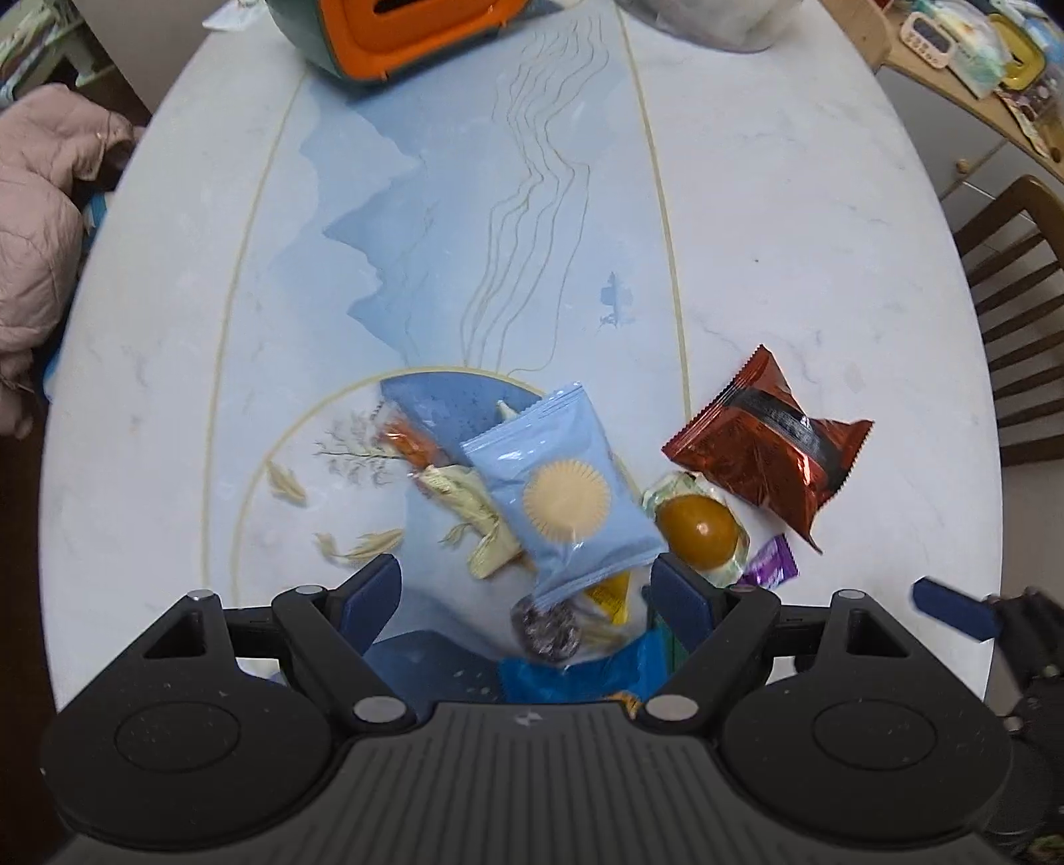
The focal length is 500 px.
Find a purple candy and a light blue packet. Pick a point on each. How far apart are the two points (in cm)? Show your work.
Purple candy: at (773, 565), depth: about 26.0 cm
Light blue packet: at (556, 484), depth: about 20.8 cm
Gap in the image plane: about 14.3 cm
Depth gap = 26.0 - 20.8 = 5.2 cm
Straight-line distance = sqrt(gap in the image plane^2 + depth gap^2) = sqrt(14.3^2 + 5.2^2) = 15.2 cm
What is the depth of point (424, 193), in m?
0.300
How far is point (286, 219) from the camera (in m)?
0.295
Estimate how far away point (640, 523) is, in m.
0.204
